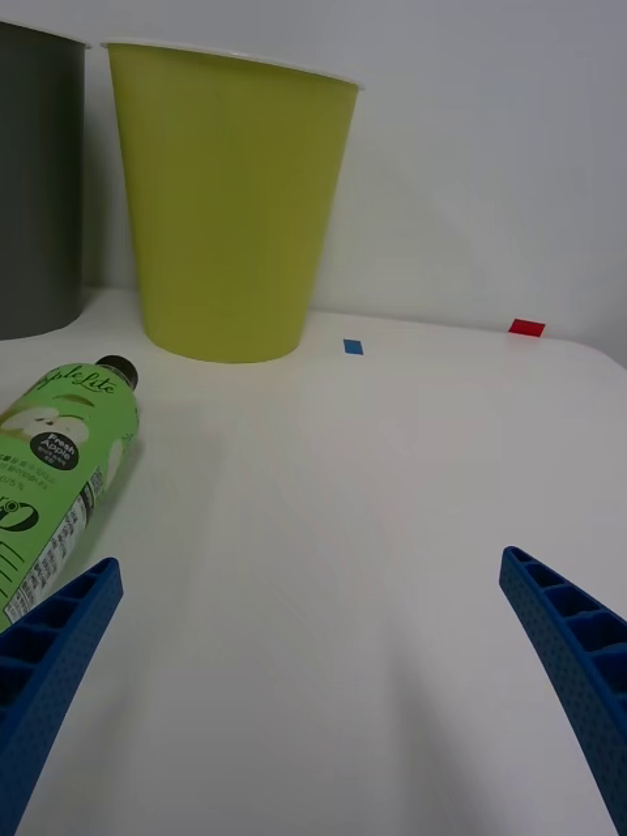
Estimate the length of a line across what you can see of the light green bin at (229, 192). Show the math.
True span ≈ 23.2 cm
Edge pixels: (167, 349), (234, 56)
Apparent span = √((234 - 167)² + (349 - 56)²) = 301 px
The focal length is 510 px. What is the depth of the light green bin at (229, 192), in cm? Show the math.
Distance = focal length × true span / apparent span = 510 × 23.2 / 301 = 39.3 cm
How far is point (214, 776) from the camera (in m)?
0.18
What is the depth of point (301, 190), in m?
0.39
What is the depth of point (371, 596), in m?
0.26
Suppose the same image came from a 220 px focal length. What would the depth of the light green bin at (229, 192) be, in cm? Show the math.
Distance = focal length × true span / apparent span = 220 × 23.2 / 301 = 17.0 cm
